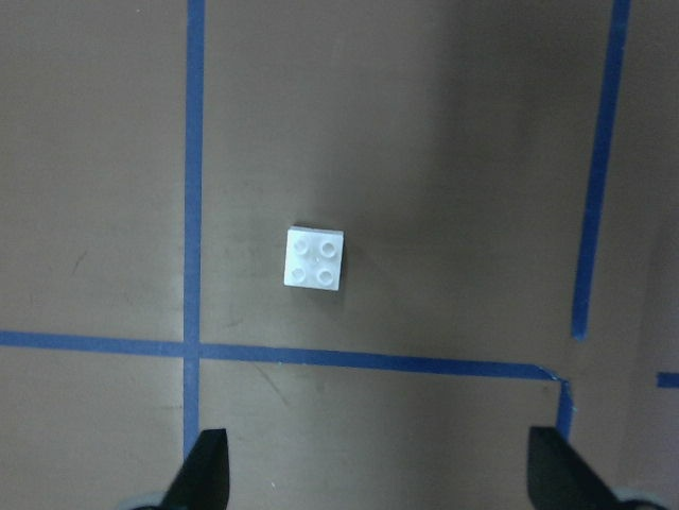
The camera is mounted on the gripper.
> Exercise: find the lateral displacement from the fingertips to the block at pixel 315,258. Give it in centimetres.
Left: 2.9 cm.
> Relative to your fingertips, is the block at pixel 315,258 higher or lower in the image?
Higher.
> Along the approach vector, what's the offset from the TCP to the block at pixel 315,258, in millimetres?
133 mm.
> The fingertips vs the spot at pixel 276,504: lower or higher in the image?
Higher.
